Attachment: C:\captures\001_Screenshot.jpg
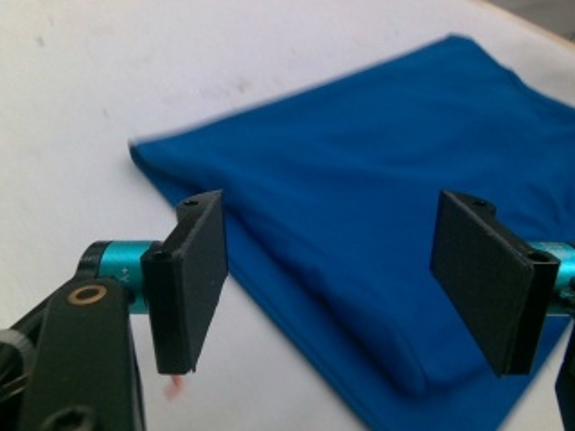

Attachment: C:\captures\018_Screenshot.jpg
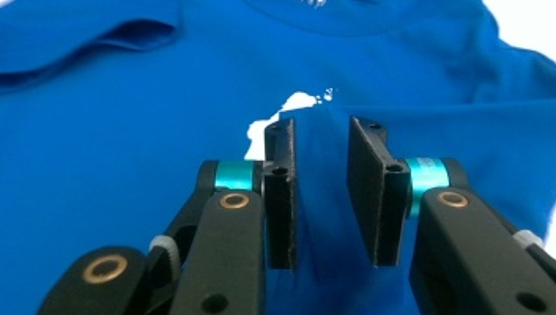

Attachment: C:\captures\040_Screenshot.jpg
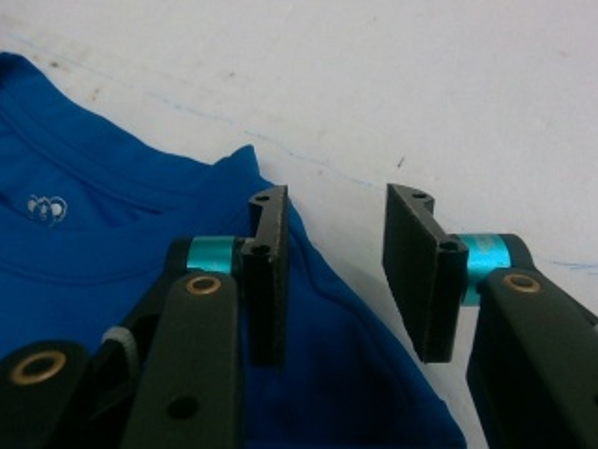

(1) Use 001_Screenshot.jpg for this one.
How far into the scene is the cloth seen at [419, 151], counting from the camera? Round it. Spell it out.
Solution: Twenty-seven centimetres
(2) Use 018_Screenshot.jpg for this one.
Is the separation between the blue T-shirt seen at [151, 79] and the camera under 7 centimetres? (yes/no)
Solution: No
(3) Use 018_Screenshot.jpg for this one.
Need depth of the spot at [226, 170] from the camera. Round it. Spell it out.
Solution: Nine centimetres
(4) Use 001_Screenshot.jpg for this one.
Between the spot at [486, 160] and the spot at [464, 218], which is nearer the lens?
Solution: The spot at [464, 218]
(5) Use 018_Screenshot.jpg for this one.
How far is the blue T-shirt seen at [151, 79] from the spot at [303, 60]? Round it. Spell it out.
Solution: Eight centimetres
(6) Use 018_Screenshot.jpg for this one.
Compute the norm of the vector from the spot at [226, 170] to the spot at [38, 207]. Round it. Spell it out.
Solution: Eleven centimetres
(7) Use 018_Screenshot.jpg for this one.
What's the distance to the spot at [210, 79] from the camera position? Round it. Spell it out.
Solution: Seventeen centimetres
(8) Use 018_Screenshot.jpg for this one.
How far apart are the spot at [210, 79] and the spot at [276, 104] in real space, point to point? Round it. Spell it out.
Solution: Four centimetres
